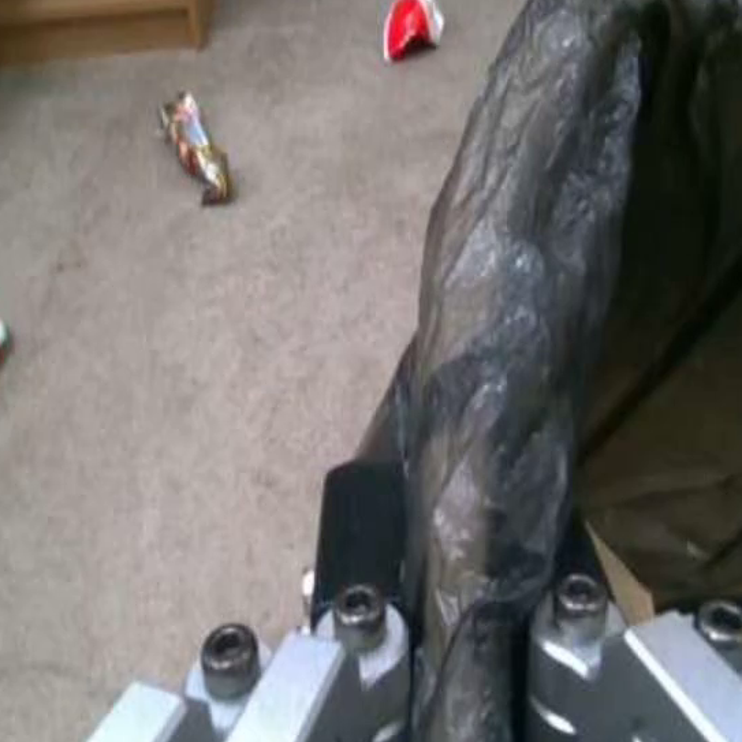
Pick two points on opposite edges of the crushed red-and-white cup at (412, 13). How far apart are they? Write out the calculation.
Real span ≈ 9.3 cm
Edges: (385, 21), (438, 6)
Span in pixels = √((438 − 385)² + (21 − 6)²) = 55 px
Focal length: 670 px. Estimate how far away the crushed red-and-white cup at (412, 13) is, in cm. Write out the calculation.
Depth = focal length × real span / span in pixels = 670 × 9.3 / 55 = 113.3 cm
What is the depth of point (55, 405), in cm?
72.3
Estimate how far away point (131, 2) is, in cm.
111.5
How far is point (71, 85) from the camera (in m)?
1.092
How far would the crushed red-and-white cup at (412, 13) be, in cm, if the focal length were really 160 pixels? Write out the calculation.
Depth = focal length × real span / span in pixels = 160 × 9.3 / 55 = 27.1 cm
